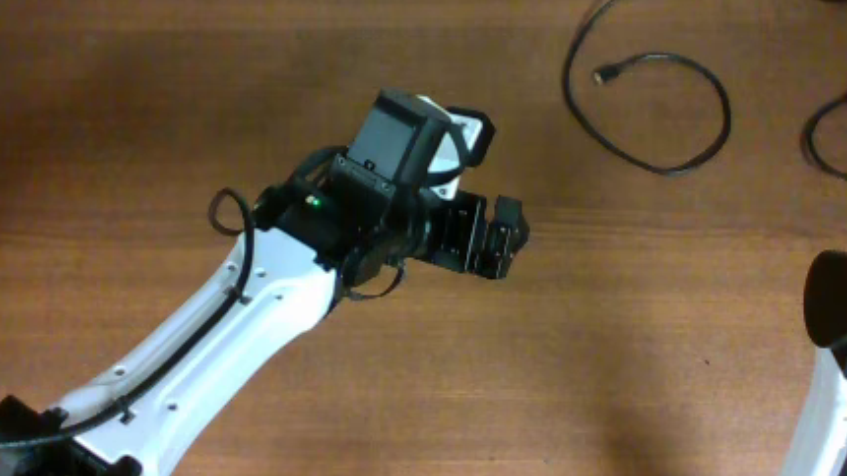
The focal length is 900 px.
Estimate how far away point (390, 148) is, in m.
0.608
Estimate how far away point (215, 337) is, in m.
0.492
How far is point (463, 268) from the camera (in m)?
0.711
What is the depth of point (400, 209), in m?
0.663
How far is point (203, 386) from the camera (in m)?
0.474
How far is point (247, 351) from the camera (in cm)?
50.0
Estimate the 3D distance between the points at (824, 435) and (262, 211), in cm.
40.1
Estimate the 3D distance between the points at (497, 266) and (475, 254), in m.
0.020
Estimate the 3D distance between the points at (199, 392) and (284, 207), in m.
0.143
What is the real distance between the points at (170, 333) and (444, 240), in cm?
28.0
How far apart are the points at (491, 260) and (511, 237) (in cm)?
2.5
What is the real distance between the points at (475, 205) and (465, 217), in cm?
1.3
